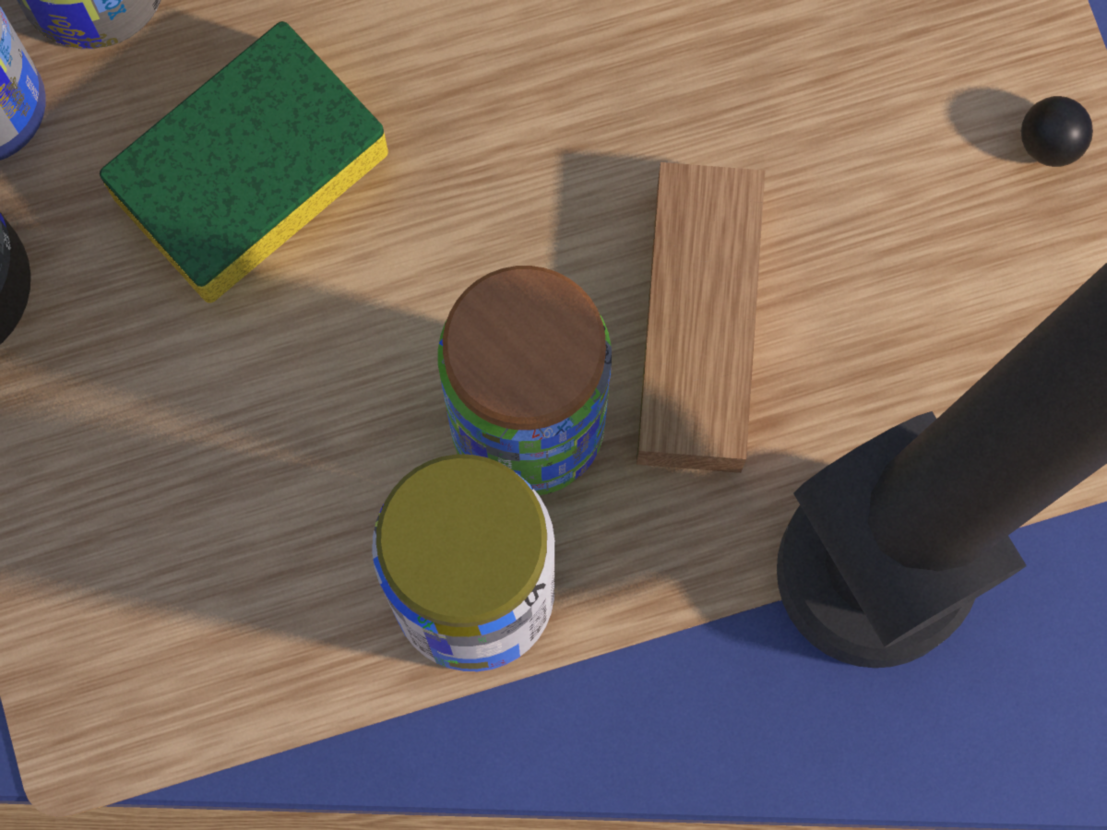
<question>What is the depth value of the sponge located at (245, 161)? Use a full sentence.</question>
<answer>Relative to the camera, the sponge located at (245, 161) sits at a depth of 39.1 inches.</answer>
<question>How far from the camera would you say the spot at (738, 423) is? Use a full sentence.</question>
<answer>Along the camera's viewing axis, the spot at (738, 423) is 38.3 inches out.</answer>
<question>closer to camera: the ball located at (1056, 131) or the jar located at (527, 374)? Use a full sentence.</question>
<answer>Between the ball located at (1056, 131) and the jar located at (527, 374), the one closer to the camera is the jar.</answer>
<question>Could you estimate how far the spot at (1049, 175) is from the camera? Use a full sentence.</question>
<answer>The spot at (1049, 175) is at a depth of 40.5 inches.</answer>
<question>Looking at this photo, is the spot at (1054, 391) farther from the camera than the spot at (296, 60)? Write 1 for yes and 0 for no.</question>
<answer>0</answer>
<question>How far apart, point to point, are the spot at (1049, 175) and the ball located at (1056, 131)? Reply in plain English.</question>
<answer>Straight-line distance, the spot at (1049, 175) to the ball located at (1056, 131): 1.2 inches.</answer>
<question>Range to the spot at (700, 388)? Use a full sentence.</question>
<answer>The image puts the spot at (700, 388) at a depth of 38.5 inches.</answer>
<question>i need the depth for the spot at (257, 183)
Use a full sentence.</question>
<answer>The spot at (257, 183) appears at a camera distance of 39.1 inches.</answer>
